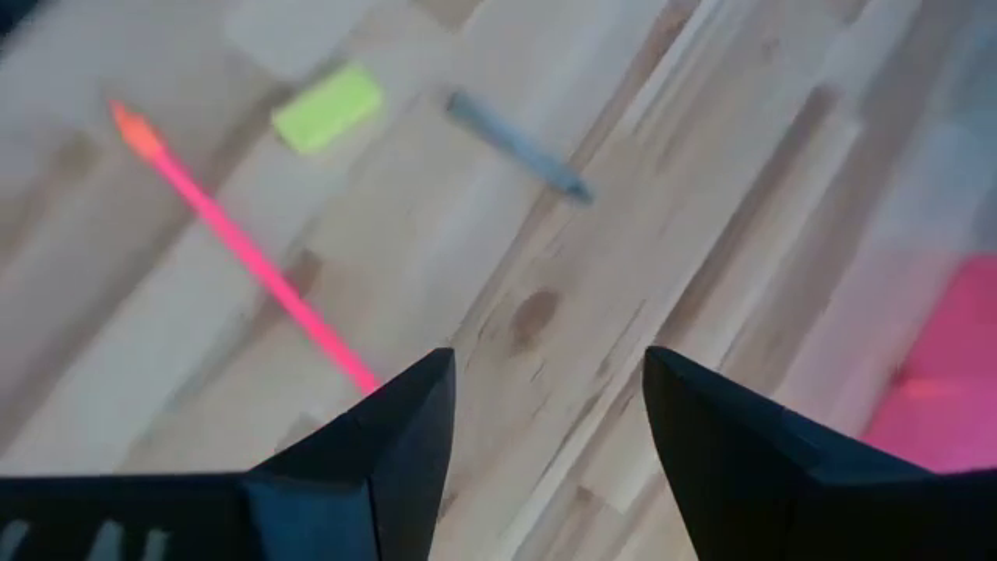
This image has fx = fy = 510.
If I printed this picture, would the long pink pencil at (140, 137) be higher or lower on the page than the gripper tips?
higher
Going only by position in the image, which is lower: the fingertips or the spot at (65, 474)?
the spot at (65, 474)
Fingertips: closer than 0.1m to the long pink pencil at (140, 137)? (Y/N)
N
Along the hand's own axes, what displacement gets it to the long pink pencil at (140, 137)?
0.168m to the left, 0.038m up and 0.125m forward
